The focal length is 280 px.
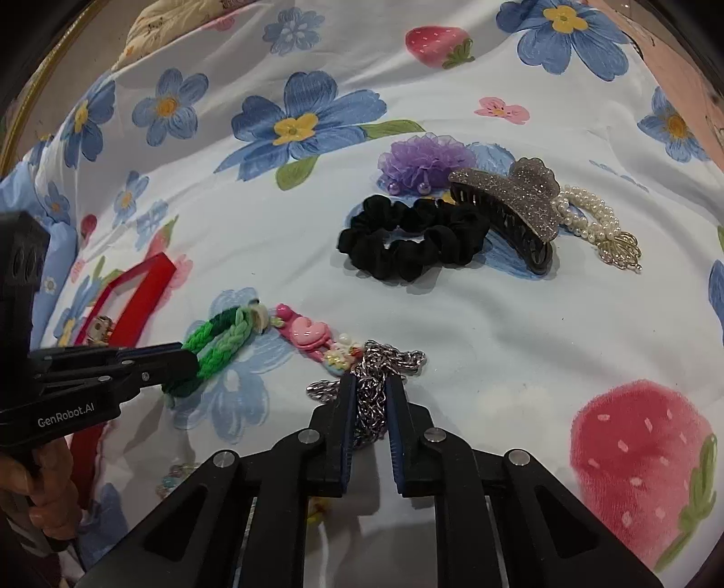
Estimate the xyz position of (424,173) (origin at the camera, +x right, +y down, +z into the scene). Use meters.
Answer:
(0.044, -0.106, 0.195)

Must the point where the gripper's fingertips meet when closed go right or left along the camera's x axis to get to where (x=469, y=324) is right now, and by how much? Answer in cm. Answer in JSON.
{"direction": "right", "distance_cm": 4.7}

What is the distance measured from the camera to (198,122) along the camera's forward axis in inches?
13.93

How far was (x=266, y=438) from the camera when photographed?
0.12 metres

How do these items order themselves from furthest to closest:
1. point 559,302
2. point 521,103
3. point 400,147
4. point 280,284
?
point 521,103
point 400,147
point 280,284
point 559,302

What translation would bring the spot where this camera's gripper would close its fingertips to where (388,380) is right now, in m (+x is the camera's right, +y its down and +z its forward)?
(0.008, -0.007, -0.015)

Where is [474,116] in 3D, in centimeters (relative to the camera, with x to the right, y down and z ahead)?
(13.9, -25.3, 27.8)

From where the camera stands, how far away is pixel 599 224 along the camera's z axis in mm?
140

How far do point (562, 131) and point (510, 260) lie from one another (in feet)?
0.95

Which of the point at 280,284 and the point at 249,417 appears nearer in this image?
the point at 249,417

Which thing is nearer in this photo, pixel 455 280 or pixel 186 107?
pixel 455 280

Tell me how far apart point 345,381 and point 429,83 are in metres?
0.45

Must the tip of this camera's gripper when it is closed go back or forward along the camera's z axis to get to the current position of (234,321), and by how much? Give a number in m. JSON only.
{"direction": "forward", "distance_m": 0.033}

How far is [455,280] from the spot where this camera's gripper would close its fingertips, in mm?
70

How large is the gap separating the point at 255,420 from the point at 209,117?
1.700 ft

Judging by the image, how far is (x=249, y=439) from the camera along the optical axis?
0.12 meters

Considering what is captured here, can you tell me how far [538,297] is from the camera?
0.408ft

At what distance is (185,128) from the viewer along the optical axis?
353 millimetres

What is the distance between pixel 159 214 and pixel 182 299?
11.99 inches

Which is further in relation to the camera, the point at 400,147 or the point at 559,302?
the point at 400,147

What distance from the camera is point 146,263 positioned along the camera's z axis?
25.6 centimetres

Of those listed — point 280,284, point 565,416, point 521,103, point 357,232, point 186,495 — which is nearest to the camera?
point 186,495

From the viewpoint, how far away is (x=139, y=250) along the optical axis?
0.36 metres

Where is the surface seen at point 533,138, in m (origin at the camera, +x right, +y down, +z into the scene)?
(0.193, -0.201, 0.236)

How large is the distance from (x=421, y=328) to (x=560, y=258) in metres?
0.10

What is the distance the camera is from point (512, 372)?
110 mm

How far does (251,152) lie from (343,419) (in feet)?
1.40
